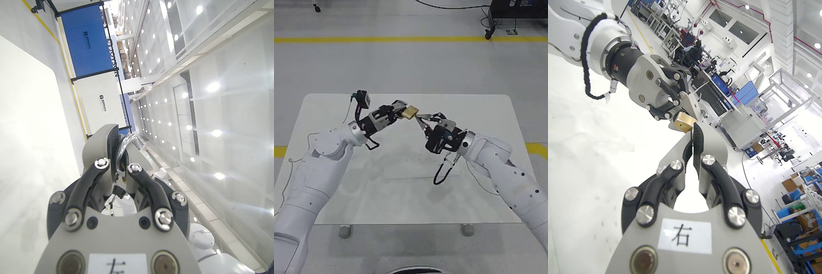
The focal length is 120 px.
Operator: Which is the closer of the two, the spot at pixel x=211, y=190 or the spot at pixel x=194, y=24?
A) the spot at pixel x=194, y=24
B) the spot at pixel x=211, y=190
Robot: A
Operator: I need to know: is the spot at pixel x=208, y=29 over 4 m from the camera?
A) No
B) Yes
Robot: B
Operator: Which one is more in the foreground, the spot at pixel x=30, y=256 or the spot at pixel x=96, y=123?
A) the spot at pixel x=30, y=256
B) the spot at pixel x=96, y=123
Robot: A
Operator: Camera-to-spot at pixel x=90, y=53 range?
A) 1.24 m
B) 2.70 m
C) 0.26 m
D) 0.57 m
Robot: B
Operator: Guess how far the spot at pixel x=77, y=20 is from the lens.
A) 1.74 m
B) 2.46 m
C) 1.23 m
Robot: B
Operator: How much is the distance from the spot at pixel x=77, y=20 to the spot at pixel x=96, y=123?
A) 8.49 m
B) 2.36 m
C) 1.25 m
D) 4.48 m
Robot: B
